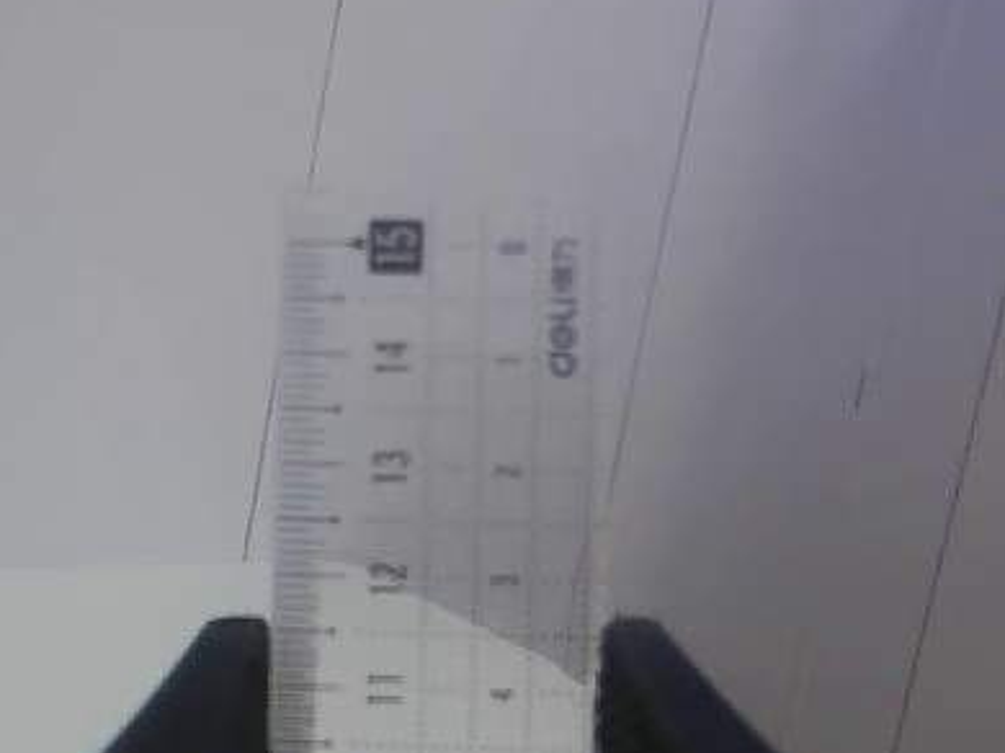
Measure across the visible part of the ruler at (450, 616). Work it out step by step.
Actual size ≈ 2.9 cm
Opposite edges: (271, 616), (599, 616)
Apparent size = 599 − 271 = 328 px
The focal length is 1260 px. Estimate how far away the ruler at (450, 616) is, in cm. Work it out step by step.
Depth = focal length × actual size / apparent size = 1260 × 2.9 / 328 = 11.1 cm
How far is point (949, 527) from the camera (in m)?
1.526
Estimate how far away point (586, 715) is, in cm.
11.5
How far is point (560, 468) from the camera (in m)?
0.116
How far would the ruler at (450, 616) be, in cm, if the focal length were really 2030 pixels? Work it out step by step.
Depth = focal length × actual size / apparent size = 2030 × 2.9 / 328 = 17.9 cm
